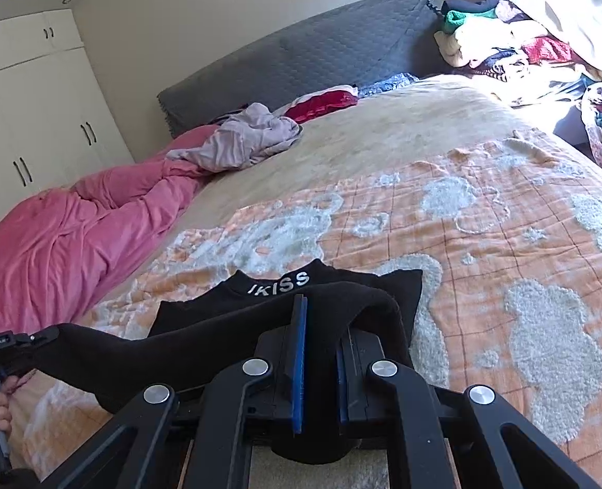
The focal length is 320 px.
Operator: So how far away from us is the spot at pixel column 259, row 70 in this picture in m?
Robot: About 1.95 m.
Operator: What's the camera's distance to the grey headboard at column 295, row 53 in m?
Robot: About 1.84 m.
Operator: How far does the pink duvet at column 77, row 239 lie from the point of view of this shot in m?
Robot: About 0.70 m.
